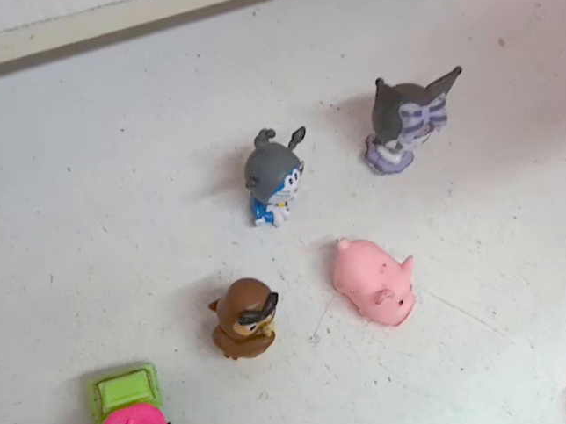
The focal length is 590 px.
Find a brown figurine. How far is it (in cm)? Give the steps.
Pixel: (247, 306)
Edges: (243, 278), (243, 357)
Size in the image = 357 − 278 = 79 px
Real size ≈ 3.4 cm
Distance = focal length × real size ÷ size in the image = 590 × 3.4 ÷ 79 = 25.4 cm
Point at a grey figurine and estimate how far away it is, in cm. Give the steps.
Pixel: (270, 168)
Edges: (269, 225), (276, 134)
Size in the image = √((276 − 269)² + (225 − 134)²) = 91 px
Real size ≈ 4.8 cm
Distance = focal length × real size ÷ size in the image = 590 × 4.8 ÷ 91 = 31.1 cm
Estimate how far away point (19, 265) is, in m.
0.277
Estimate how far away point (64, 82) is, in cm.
32.5
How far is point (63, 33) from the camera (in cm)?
26.9
